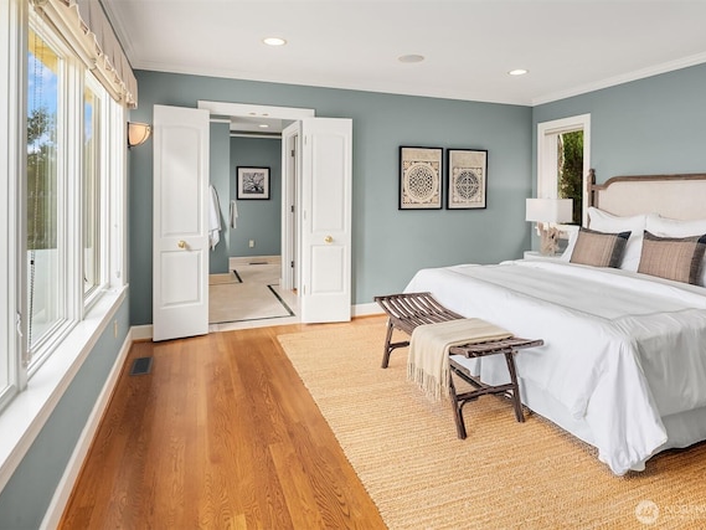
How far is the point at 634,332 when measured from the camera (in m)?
2.27

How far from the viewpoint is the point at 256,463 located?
7.57 ft

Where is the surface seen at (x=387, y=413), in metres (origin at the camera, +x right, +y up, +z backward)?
(0.21, -0.89, -2.84)

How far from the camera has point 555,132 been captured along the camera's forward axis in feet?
18.4

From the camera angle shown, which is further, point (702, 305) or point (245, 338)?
point (245, 338)

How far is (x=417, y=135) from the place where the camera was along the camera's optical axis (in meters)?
5.33

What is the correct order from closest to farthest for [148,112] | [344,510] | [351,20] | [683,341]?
1. [344,510]
2. [683,341]
3. [351,20]
4. [148,112]

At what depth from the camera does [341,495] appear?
206 cm

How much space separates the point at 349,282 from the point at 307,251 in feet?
1.86

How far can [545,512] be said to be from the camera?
76.6 inches

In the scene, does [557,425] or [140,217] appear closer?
[557,425]

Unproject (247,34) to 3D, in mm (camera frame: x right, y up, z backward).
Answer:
(-786, 1719, -3524)

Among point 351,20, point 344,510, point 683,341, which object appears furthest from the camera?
point 351,20

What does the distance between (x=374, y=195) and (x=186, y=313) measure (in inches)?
90.4

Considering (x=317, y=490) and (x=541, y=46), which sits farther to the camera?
(x=541, y=46)

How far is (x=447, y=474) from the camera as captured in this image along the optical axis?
221cm

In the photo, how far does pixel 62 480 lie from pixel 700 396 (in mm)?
2921

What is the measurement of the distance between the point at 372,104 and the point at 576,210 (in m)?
2.59

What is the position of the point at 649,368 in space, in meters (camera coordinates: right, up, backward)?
(1.39, -0.48, -2.22)

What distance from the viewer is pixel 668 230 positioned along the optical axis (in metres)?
3.82

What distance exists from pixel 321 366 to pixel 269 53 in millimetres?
2624

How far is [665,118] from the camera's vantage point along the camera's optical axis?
4277mm

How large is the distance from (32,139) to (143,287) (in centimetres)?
256
